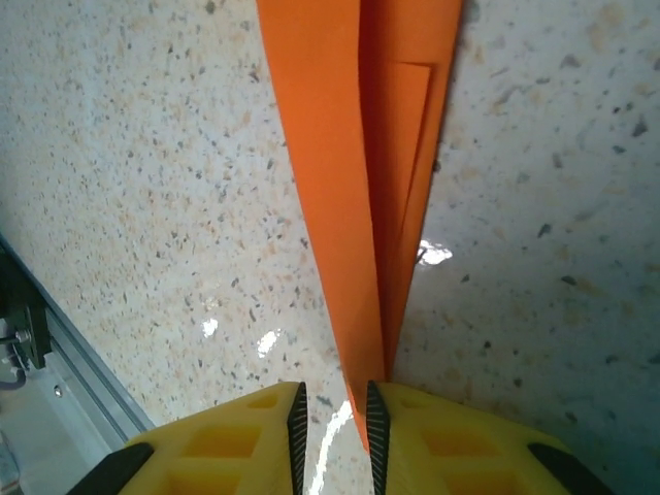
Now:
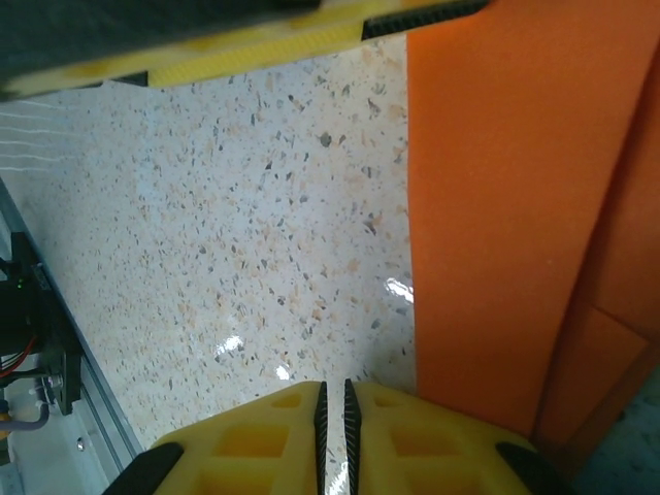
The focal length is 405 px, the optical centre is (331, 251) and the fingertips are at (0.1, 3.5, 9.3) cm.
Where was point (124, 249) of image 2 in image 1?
[64, 182]
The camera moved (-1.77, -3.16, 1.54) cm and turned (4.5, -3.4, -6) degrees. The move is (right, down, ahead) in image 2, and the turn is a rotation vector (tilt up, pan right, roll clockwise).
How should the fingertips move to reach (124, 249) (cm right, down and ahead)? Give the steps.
Match in image 1: (64, 182)
Lens distortion: small
With the camera's turn undone = (64, 182) rotated by (-4.5, 3.4, 6) degrees = (107, 191)
Shift in y = 191 − 249 = -58 px
Pixels from centre = 191 − 251 = -60 px
Depth = (focal length × move down − pixels from centre × move ahead) / shift = (405 × (-3.16) − (-60) × 1.54) / (-58) = (-1279.8 − (-92.4)) / (-58) = -1187.4 / (-58) = 20.5 cm
Right of the camera = (x − centre x) × depth / focal length = (124 − 331) × 20.5 / 405 = -10.5 cm
Down from the camera = (y − centre y) × depth / focal length = (249 − 251) × 20.5 / 405 = -0.1 cm
Offset = (right, down, depth) − fingertips = (-10.5, -0.1, 20.5) − (0.1, 3.5, 9.3) = (-10.6, -3.6, 11.2) cm
Between the fingers? no
